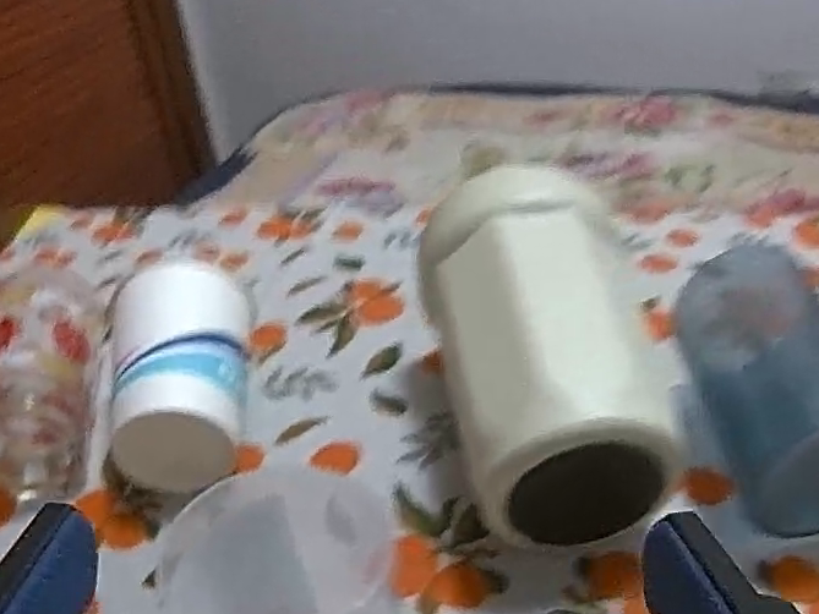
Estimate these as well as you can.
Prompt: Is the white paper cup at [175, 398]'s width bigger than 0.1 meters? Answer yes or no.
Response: No.

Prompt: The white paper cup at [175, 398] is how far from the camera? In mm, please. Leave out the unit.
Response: 276

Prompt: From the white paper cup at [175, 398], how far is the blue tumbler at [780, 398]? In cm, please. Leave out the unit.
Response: 21.5

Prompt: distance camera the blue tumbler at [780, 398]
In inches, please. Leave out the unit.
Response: 8.7

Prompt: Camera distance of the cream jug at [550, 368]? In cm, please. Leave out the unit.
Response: 22.6

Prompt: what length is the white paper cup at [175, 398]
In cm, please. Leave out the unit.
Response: 10.7

